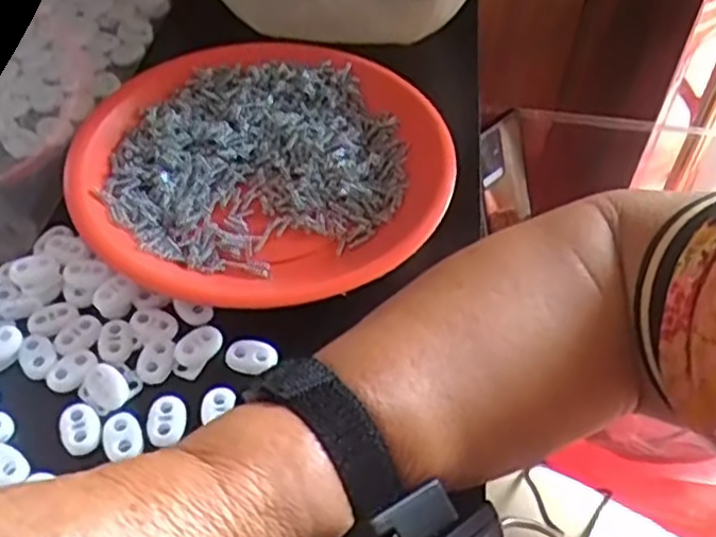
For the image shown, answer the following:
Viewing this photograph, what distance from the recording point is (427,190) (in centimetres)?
38.3

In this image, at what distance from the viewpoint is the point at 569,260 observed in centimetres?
29.1

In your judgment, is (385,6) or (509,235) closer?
(509,235)

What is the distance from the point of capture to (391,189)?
403 mm

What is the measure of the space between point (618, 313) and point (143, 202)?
0.23m

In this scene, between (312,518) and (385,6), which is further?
(385,6)

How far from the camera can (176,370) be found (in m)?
0.34

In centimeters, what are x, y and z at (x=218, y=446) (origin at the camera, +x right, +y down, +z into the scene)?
(-4.0, 5.1, 21.7)

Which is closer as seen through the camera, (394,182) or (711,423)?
(711,423)

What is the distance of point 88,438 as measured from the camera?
0.31 meters

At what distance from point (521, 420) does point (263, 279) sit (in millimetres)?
154

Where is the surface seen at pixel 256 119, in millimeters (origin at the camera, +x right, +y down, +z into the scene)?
(-57, -83, 425)

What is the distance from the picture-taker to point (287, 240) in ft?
1.26

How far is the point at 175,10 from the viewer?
0.50 metres

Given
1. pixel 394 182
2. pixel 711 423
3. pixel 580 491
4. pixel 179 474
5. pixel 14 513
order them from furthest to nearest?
pixel 580 491
pixel 394 182
pixel 711 423
pixel 179 474
pixel 14 513

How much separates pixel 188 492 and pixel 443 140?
0.25 metres

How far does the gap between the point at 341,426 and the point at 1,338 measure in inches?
7.12

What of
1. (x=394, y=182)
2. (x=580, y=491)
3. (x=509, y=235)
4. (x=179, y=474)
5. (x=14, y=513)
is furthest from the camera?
(x=580, y=491)

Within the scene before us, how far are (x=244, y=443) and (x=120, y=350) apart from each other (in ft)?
0.47

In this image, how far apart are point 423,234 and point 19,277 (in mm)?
189

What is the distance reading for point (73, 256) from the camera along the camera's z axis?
363mm

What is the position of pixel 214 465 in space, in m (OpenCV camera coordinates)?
(-0.040, 0.055, 0.212)

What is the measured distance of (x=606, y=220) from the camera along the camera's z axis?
0.30m
